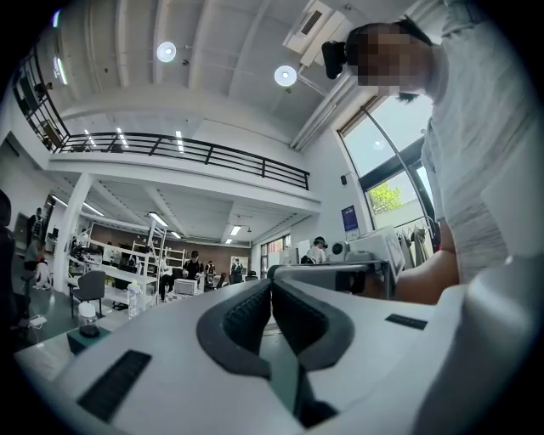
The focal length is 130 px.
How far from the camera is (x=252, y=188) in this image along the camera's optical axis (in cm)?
240.9

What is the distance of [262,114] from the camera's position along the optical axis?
10.125 ft

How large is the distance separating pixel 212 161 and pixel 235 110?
1.844 metres

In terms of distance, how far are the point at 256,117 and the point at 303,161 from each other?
6.343 feet

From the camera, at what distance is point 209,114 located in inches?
112.16

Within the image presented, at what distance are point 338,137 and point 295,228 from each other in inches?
111.24

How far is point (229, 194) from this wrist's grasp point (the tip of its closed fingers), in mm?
2260

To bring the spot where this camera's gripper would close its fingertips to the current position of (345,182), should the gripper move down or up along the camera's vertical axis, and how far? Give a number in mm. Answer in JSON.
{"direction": "up", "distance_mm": 752}

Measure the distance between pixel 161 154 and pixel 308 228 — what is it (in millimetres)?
3819

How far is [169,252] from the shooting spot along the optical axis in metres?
5.084

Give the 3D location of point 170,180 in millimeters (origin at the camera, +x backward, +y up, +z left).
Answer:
(-1810, 613, 1708)

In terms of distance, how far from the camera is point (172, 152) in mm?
2216

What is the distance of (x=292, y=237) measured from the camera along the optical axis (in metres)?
3.845

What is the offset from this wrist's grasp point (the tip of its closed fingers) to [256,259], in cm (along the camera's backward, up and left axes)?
(-567.1, -195.3, 70.4)

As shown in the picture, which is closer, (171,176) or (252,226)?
(171,176)

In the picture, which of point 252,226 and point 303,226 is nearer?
point 303,226

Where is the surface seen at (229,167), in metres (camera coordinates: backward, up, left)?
(-2.597, 1.055, 0.908)

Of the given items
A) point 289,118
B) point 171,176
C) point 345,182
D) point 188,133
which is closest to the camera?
point 171,176

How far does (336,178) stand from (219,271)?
5683mm

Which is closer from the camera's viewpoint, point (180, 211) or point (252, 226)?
point (180, 211)

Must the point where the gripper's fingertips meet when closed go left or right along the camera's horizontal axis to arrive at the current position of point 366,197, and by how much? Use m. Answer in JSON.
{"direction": "right", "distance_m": 1.866}

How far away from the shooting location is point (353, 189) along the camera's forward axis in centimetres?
220.5

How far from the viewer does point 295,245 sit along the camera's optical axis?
12.001 ft

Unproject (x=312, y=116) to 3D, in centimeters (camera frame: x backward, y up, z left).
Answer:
(-283.7, 267.3, -109.8)

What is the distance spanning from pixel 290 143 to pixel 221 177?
282.3 centimetres

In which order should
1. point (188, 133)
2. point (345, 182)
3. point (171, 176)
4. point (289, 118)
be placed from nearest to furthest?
point (171, 176) < point (345, 182) < point (289, 118) < point (188, 133)

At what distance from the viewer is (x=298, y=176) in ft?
10.935
